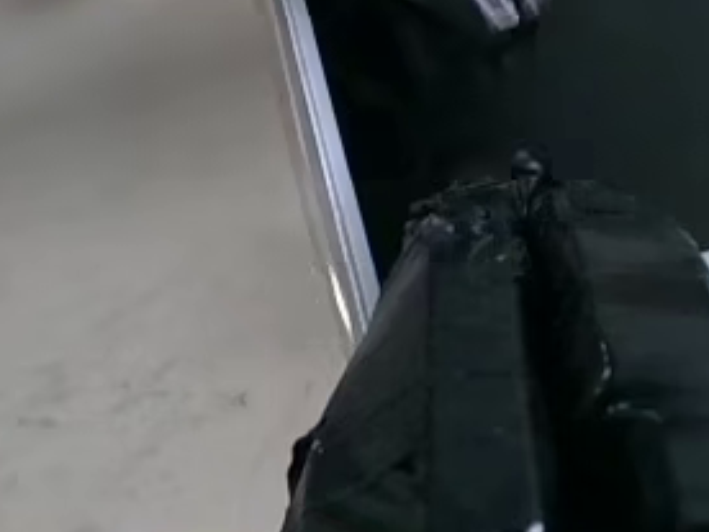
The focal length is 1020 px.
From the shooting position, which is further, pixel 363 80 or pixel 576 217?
pixel 363 80

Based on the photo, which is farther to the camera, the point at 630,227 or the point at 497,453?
the point at 630,227

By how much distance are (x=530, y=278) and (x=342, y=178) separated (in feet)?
0.145

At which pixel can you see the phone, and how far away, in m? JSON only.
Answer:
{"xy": [633, 75], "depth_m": 0.117}

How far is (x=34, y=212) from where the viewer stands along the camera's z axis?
0.129 metres

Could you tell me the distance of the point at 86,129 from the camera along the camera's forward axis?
5.21 inches

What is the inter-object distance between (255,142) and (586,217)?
54 millimetres

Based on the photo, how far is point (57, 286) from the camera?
0.409ft

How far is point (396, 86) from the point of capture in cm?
12.1

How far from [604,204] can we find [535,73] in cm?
3.7

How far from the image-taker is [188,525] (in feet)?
0.364

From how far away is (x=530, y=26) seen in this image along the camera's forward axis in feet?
0.396

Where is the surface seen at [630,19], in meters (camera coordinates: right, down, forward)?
(0.034, -0.030, 0.120)

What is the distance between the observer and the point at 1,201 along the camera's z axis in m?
0.131

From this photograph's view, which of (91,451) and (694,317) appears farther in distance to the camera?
(91,451)

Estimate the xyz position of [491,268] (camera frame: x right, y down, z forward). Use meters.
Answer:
(0.010, 0.000, 0.077)

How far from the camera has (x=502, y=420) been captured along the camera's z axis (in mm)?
62
